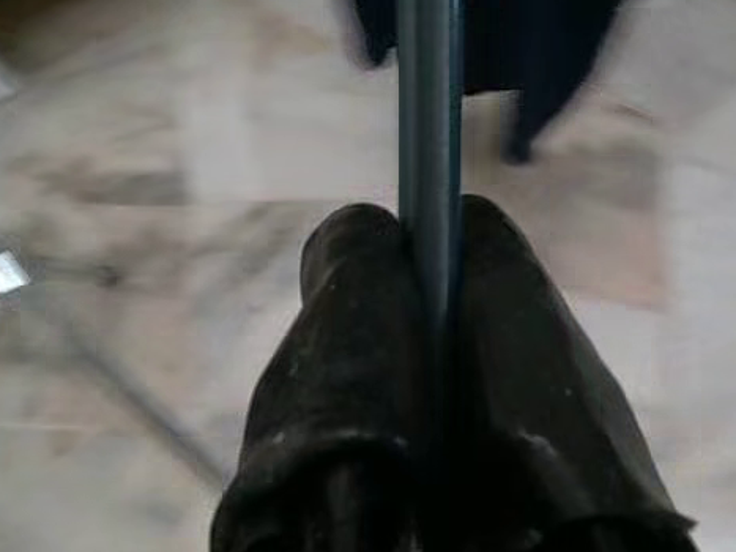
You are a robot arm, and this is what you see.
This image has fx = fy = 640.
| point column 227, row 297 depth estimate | 89.5 centimeters |
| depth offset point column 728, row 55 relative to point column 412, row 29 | 82.6 centimeters |
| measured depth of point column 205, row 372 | 85.1 centimeters |
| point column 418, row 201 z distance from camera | 7.4 centimeters |
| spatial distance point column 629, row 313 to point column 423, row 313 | 78.6 centimeters |
